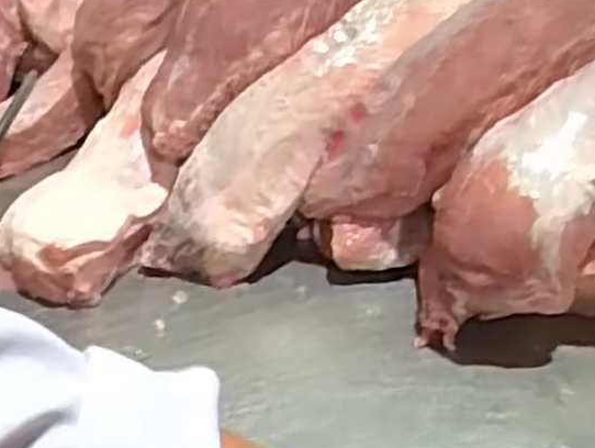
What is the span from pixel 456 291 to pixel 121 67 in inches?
18.13

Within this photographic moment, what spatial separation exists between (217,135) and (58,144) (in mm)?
277

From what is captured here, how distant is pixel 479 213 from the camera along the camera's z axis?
0.662 meters

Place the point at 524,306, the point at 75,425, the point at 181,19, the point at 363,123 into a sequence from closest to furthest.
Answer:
the point at 75,425 → the point at 524,306 → the point at 363,123 → the point at 181,19

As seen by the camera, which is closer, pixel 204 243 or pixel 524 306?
pixel 524 306

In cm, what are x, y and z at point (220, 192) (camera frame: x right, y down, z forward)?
(-7.1, -2.9, 78.7)

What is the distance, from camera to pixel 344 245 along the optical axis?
0.783 m

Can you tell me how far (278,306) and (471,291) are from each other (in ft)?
0.622

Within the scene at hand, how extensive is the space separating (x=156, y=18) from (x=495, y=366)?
49.7 cm

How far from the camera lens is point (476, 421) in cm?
66.0

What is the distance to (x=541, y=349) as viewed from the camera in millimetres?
721

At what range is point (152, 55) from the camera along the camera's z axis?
916 mm

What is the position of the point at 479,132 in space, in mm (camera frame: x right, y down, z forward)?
(151, -76, 725)

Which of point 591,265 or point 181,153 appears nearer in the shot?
point 591,265

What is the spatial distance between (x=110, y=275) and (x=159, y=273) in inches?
1.85

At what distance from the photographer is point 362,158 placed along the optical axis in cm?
77.2

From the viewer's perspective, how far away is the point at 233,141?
78.0 cm

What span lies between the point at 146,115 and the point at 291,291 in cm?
23.8

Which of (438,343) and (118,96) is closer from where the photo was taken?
(438,343)

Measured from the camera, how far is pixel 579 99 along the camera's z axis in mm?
694

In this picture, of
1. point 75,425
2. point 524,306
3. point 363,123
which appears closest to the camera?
point 75,425

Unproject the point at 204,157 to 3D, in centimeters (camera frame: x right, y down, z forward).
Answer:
(-8.5, -6.1, 78.6)

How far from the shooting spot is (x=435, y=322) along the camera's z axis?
722mm
